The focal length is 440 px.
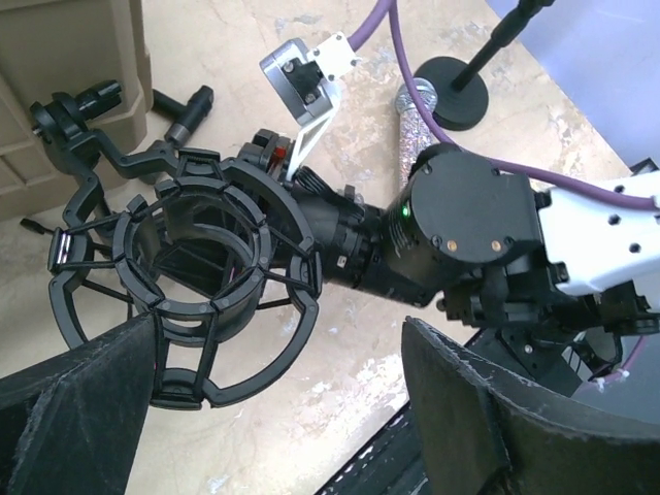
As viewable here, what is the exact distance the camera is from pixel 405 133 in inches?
21.36

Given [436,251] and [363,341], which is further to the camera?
[363,341]

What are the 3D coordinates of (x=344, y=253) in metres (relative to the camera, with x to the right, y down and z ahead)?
(0.009, 0.003, 0.270)

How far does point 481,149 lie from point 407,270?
1.383 ft

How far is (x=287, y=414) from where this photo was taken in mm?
437

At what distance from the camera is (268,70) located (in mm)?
229

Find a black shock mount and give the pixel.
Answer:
(180, 278)

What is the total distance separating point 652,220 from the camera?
239 millimetres

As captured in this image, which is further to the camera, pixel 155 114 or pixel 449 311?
pixel 155 114

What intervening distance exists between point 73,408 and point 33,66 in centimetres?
13.8

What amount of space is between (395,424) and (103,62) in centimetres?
41.9

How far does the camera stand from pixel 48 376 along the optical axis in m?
0.084

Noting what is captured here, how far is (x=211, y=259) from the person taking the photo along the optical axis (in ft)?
0.837

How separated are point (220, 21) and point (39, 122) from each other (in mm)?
431

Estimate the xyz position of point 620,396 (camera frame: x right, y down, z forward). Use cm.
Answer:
(35.1, 18.1, 55.0)

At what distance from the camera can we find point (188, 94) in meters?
0.504

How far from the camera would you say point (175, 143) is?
464mm
